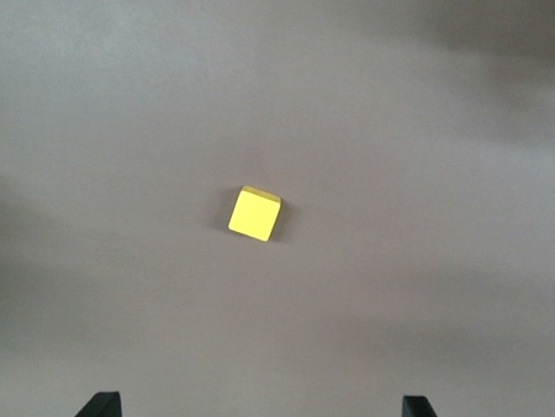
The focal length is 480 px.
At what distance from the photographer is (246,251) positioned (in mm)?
628

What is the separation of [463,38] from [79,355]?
0.651 meters

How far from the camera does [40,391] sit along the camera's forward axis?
676mm

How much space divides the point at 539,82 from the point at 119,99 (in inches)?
20.31

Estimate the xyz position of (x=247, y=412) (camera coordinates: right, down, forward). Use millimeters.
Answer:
(-43, 293, 670)

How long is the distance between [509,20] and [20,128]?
61.2 cm

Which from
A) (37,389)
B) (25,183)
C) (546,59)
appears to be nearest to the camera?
(546,59)

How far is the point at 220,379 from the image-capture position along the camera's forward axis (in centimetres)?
66.2

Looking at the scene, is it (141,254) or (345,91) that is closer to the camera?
(345,91)

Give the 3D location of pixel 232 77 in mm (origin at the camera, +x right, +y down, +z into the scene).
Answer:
(-54, -159, 590)

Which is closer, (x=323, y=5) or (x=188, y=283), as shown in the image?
(x=323, y=5)

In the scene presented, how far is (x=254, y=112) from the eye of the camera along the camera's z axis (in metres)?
0.596

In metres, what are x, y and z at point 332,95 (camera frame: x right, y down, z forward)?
(0.068, -0.137, 0.589)

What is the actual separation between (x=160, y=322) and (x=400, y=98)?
43.0 centimetres

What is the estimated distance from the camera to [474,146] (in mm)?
593

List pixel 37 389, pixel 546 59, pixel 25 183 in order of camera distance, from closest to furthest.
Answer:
pixel 546 59
pixel 25 183
pixel 37 389

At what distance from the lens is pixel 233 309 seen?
0.643 m

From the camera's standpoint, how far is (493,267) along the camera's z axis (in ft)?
2.029

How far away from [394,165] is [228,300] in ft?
0.918

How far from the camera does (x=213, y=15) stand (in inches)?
22.78

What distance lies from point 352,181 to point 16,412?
579 mm

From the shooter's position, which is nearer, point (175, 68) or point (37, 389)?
point (175, 68)

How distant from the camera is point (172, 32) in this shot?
584mm
